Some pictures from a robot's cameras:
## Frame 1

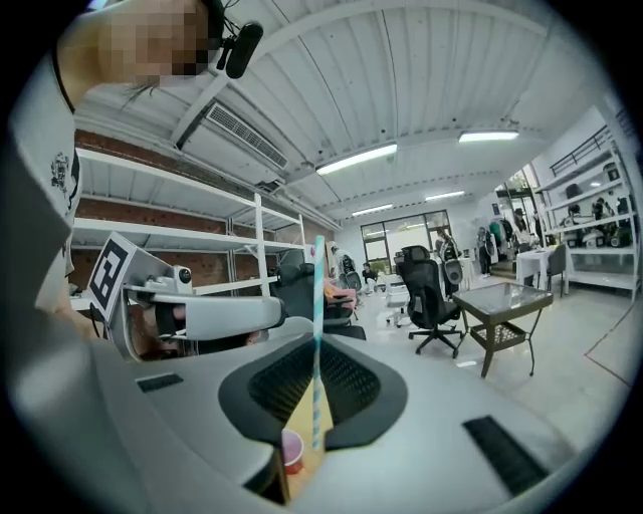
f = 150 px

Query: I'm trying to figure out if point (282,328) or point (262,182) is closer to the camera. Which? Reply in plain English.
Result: point (282,328)
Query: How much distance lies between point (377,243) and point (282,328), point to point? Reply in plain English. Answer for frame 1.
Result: 14.8 ft or so.
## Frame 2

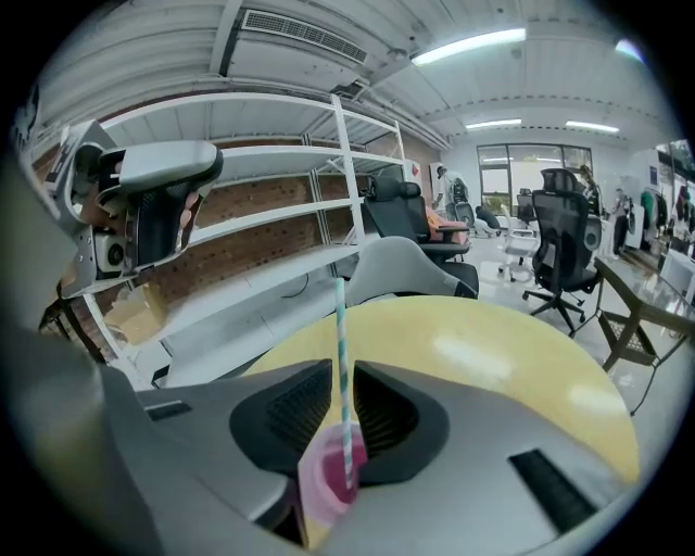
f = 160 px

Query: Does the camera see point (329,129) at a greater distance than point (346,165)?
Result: Yep.
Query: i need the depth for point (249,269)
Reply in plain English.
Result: The depth is 4.6 ft.
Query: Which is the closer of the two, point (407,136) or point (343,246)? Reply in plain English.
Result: Point (343,246), I think.
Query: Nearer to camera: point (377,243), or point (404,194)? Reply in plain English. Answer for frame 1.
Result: Point (404,194) is in front.
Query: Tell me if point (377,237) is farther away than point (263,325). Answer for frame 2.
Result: Yep.
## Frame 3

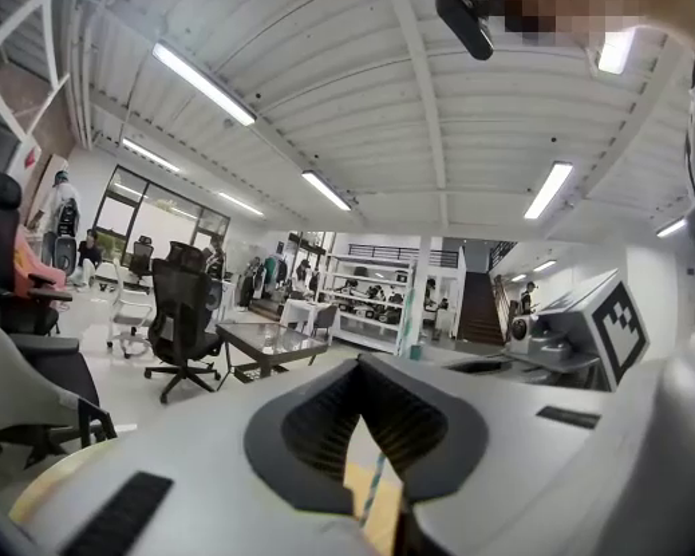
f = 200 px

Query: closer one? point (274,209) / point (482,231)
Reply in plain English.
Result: Should be point (482,231).
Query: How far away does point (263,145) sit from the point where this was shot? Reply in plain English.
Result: It's 7.7 ft away.
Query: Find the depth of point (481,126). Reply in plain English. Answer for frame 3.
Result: Estimated at 4.5 ft.
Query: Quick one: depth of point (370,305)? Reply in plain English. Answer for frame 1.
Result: Depth: 10.3 ft.
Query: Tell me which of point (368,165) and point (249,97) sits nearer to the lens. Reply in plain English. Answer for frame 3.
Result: Point (249,97) is closest.
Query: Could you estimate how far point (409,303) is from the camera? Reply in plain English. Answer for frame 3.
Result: 12.1 ft from the camera.
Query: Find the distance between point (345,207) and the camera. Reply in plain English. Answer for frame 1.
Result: Point (345,207) sits about 13.2 ft away.
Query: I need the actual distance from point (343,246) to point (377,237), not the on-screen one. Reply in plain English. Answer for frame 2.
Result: approx 1.3 ft
